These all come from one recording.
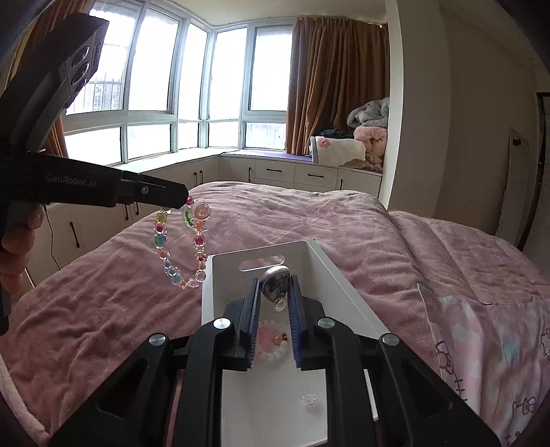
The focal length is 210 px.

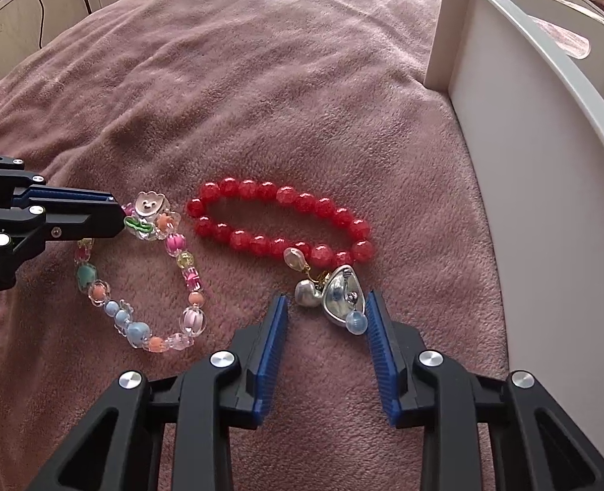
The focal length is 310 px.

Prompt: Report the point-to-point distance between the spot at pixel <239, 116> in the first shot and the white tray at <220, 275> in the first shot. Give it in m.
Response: 2.36 m.

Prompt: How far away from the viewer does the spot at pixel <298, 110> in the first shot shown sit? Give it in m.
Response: 1.90 m.

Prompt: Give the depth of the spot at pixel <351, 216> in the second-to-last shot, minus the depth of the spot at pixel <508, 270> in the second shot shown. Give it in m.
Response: 0.49 m.

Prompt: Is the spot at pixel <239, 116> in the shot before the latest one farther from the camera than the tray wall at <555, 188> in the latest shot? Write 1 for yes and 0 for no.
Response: 1

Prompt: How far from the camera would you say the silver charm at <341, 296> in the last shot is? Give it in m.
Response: 0.12 m.

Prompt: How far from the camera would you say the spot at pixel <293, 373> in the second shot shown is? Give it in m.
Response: 0.11 m.

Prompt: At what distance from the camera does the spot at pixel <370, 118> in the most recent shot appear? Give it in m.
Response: 0.16 m.

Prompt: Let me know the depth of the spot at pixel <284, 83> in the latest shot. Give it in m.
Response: 0.17 m.

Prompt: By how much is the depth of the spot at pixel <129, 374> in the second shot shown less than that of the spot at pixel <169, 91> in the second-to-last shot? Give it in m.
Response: 1.61 m.

